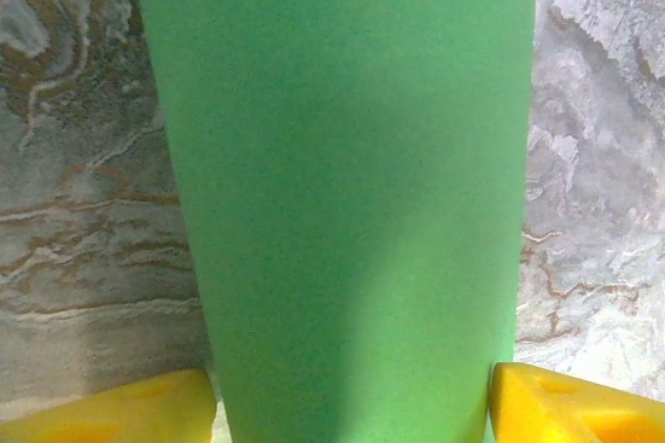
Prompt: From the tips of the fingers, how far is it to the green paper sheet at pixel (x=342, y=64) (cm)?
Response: about 6.3 cm

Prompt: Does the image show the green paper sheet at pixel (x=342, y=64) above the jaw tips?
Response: yes

